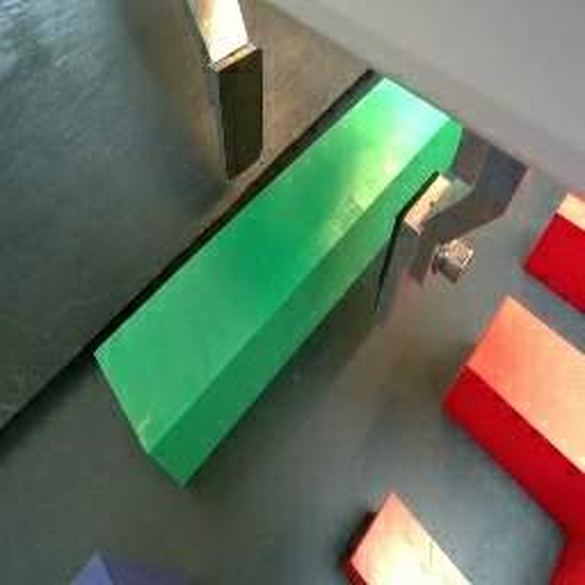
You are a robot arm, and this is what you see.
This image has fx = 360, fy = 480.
Give me the range from the camera to point (567, 449). Measure in m.

0.110 metres

Distance to point (142, 220) exceeds distance to point (533, 325) by how much? Measure in m.

0.042 metres

Depth estimate for point (87, 245), please. Measure in m.

0.159 metres

Give me the depth of point (531, 259). Measure in m.

0.169 metres

What's the distance from my viewpoint to point (92, 131)? Measure in m.

0.160 metres

Point (417, 135) is how far from the camera? Measure in m.

0.164 metres

If I drew a straight line from point (87, 245) to point (142, 220), how long would it be? Measure in m.

0.025 metres

